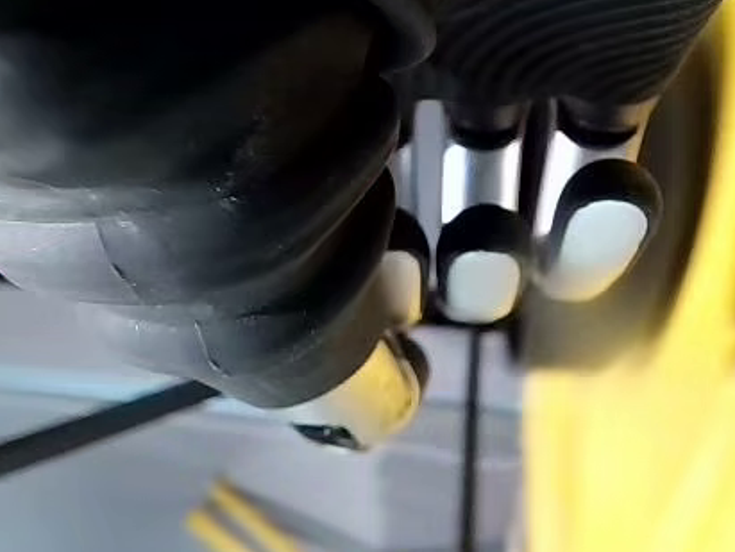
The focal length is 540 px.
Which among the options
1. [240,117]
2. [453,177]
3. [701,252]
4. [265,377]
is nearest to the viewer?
[240,117]

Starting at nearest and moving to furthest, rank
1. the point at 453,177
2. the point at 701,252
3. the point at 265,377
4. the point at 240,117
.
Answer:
1. the point at 240,117
2. the point at 265,377
3. the point at 453,177
4. the point at 701,252

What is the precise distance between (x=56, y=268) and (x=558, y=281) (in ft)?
0.349

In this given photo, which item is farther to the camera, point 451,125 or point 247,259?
point 451,125

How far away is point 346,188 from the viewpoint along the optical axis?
0.226ft

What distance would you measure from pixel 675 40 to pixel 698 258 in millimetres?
123

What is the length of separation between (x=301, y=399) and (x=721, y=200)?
0.154 m

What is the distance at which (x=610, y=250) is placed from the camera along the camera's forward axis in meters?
0.119

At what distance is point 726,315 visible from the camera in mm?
172

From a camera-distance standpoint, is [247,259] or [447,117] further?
[447,117]

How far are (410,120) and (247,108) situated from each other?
0.078 metres

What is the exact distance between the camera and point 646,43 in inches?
3.33

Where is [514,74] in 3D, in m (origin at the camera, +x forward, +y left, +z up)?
(0.094, -0.025, 0.034)

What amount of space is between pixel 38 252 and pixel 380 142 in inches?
1.69

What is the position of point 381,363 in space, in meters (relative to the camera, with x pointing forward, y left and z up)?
(0.108, -0.003, -0.018)

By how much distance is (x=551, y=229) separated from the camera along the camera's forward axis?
0.121m

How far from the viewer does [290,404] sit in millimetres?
99

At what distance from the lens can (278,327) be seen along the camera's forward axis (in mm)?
79

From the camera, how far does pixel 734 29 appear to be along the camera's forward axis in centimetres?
16.0

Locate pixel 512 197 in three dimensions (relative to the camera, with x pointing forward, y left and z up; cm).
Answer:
(13.1, -3.5, 1.9)

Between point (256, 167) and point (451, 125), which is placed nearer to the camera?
point (256, 167)

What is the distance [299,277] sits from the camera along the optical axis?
0.076 m

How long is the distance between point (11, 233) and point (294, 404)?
0.053 meters
